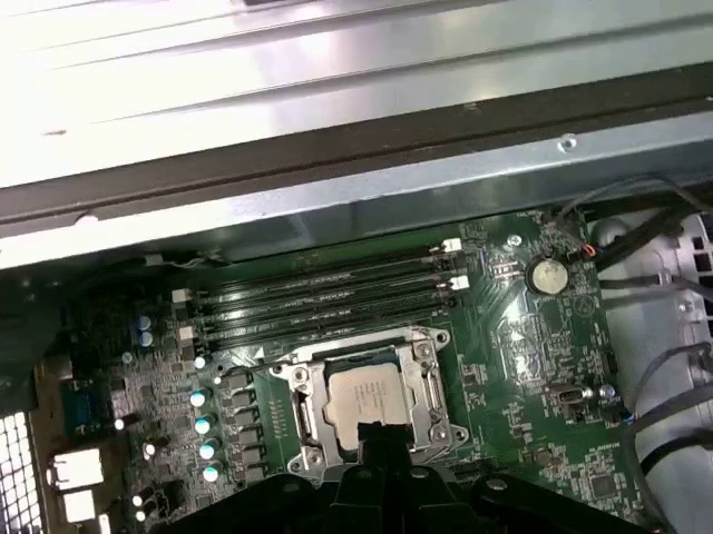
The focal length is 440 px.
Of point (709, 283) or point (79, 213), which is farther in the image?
point (709, 283)

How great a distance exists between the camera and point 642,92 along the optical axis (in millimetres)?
104

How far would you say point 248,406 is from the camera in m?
0.24

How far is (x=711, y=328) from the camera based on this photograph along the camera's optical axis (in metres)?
0.26

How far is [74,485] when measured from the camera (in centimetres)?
21.5

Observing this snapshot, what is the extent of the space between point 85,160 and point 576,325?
0.32 metres

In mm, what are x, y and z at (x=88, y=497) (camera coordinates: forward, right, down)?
(216, -133, 112)

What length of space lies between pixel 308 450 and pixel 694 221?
0.26m

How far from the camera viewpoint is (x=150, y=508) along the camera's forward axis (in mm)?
237

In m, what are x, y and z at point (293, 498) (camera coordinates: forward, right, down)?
(0.102, -0.015, 0.053)

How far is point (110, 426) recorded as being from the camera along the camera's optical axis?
24.2 centimetres

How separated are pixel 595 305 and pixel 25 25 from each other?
39.0 centimetres

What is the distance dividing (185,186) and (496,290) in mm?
194

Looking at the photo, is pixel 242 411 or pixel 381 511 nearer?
pixel 381 511

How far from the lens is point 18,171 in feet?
0.92

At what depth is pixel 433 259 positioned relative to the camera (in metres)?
0.25

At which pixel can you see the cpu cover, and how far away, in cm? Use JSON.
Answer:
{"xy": [414, 384], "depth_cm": 24.1}

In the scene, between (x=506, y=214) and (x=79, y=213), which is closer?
(x=79, y=213)

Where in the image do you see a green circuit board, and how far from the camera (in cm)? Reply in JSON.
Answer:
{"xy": [524, 356], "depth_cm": 25.0}
